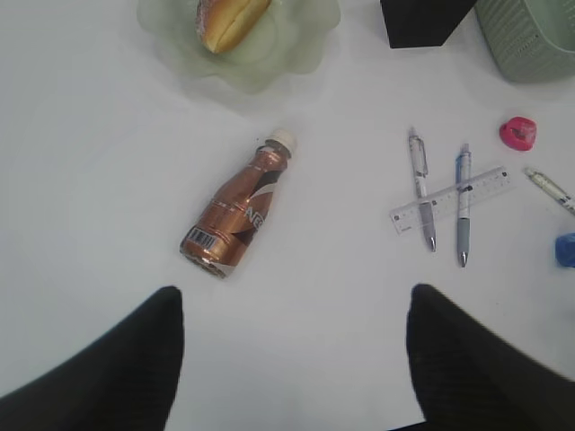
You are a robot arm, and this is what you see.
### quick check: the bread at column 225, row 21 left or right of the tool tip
Easy: left.

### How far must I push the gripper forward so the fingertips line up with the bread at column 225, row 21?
Looks like 40.9 centimetres.

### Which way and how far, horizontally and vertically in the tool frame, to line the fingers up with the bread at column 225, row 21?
You'd move 7.3 centimetres left and 8.1 centimetres up.

